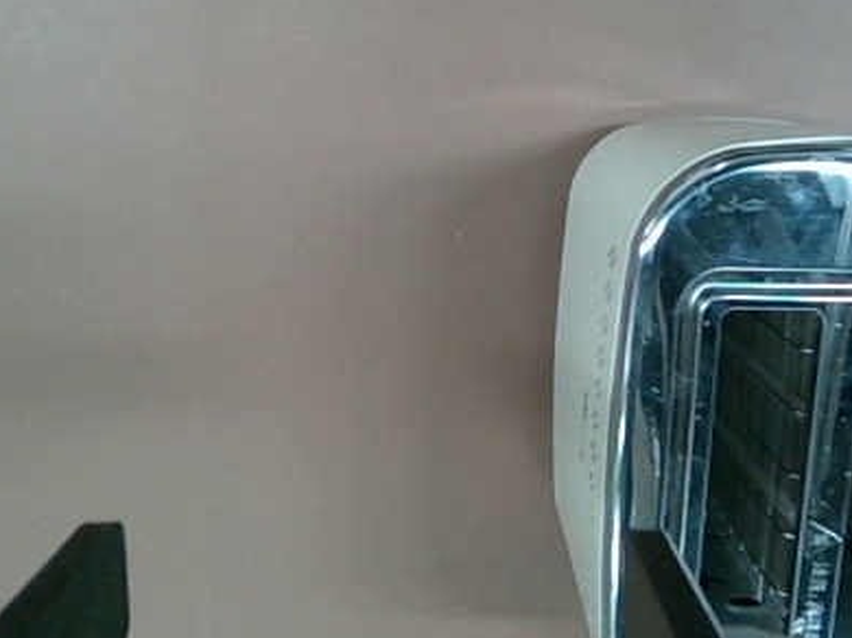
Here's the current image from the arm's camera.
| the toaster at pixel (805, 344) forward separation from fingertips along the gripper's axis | 14 centimetres. |
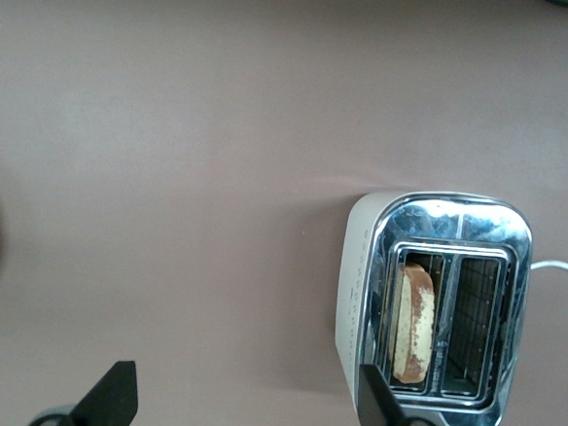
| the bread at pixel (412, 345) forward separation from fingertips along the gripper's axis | 14 centimetres. |
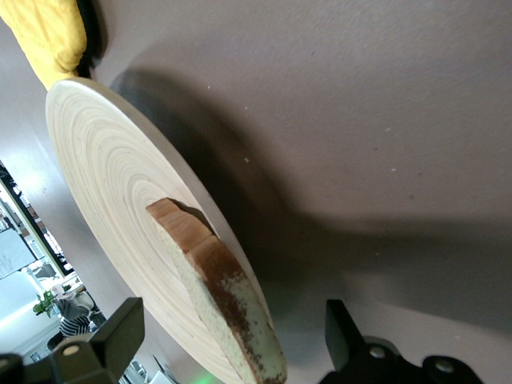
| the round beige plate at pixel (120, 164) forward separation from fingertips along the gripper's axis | 11 centimetres. |
